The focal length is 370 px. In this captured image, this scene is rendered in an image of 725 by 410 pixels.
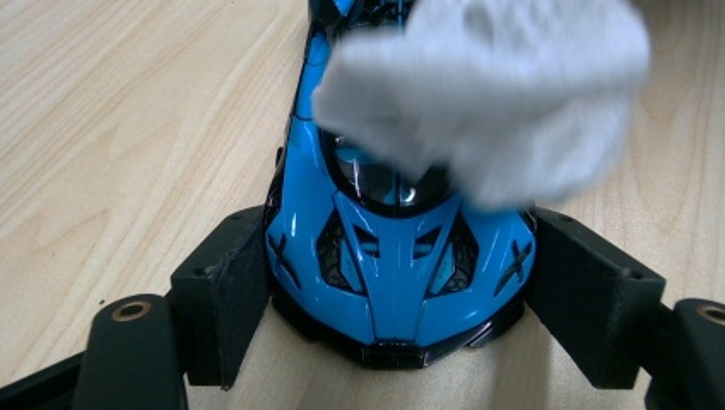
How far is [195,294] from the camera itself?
62mm

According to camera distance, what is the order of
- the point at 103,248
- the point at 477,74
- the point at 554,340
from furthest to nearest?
1. the point at 103,248
2. the point at 554,340
3. the point at 477,74

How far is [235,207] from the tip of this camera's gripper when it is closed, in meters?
0.052

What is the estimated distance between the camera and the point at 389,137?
69mm

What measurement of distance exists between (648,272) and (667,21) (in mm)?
147

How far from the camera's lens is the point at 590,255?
0.068m

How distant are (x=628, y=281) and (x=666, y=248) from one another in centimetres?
6.4

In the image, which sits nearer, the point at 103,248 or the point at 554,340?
the point at 554,340

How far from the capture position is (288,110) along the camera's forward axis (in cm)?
14.1

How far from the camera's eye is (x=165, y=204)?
0.406ft

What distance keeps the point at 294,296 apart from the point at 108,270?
7.3 centimetres

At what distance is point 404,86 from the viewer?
0.052m

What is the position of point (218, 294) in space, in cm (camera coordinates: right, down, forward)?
(-2.5, 1.5, 6.4)

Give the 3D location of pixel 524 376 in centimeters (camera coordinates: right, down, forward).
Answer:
(4.1, 4.3, 9.3)

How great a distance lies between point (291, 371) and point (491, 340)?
0.052 metres

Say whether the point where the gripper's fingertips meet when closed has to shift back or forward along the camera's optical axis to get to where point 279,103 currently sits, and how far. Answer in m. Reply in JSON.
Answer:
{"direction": "forward", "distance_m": 0.029}

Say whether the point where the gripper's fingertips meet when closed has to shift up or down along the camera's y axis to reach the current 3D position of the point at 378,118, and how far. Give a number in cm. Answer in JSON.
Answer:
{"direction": "up", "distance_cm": 2.3}

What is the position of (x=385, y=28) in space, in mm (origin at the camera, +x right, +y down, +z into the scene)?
(6, -45, 94)

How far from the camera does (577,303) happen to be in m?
0.071

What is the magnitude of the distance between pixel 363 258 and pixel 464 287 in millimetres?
21

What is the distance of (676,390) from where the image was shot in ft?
0.183

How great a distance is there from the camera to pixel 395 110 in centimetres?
6.3

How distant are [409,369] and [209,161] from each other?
0.312ft

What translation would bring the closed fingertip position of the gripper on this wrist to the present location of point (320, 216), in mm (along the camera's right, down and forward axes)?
(-19, -5, -34)

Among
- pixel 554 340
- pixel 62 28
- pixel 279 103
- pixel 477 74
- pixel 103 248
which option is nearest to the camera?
pixel 477 74

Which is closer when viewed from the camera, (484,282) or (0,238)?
(484,282)

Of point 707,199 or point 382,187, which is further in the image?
point 707,199
